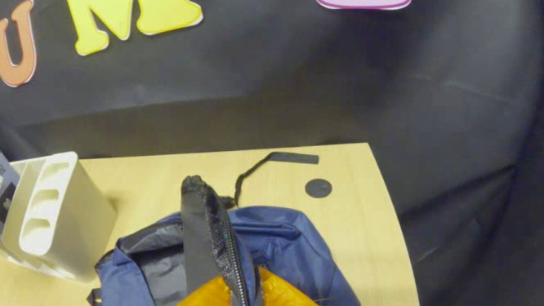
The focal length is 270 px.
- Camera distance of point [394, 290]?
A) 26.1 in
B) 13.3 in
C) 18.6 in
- B) 13.3 in
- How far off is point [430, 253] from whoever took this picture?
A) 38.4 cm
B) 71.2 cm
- B) 71.2 cm
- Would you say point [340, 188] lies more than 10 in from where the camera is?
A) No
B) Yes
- B) Yes
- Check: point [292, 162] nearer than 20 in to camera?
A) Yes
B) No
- B) No
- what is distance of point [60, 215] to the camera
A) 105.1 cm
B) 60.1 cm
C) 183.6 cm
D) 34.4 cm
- D) 34.4 cm
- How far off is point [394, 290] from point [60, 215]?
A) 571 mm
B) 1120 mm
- A) 571 mm
